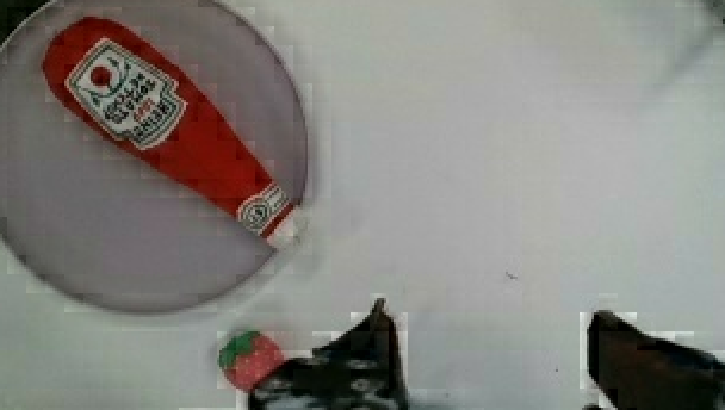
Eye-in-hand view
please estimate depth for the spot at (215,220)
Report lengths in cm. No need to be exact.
The camera is 49 cm from the spot at (215,220).
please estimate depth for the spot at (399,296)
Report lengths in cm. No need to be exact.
The camera is 48 cm from the spot at (399,296).
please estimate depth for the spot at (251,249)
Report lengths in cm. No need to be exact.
The camera is 49 cm from the spot at (251,249).
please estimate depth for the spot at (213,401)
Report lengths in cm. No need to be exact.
The camera is 48 cm from the spot at (213,401).
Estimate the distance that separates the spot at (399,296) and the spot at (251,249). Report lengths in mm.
They're about 103 mm apart.
